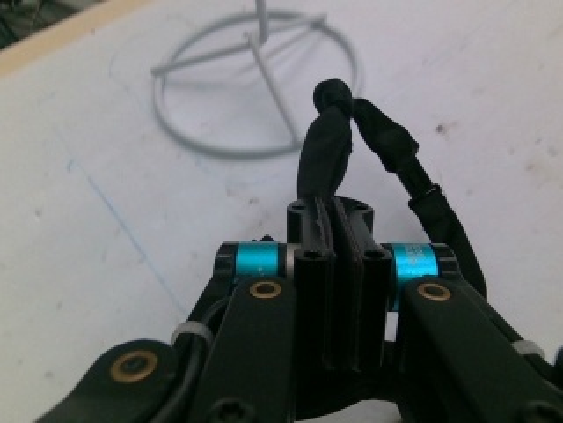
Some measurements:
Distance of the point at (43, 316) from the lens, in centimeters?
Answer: 18.3 cm
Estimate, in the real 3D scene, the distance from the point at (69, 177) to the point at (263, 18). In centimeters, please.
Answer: 17.4 cm
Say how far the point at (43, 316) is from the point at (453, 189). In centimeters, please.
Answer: 21.3 cm
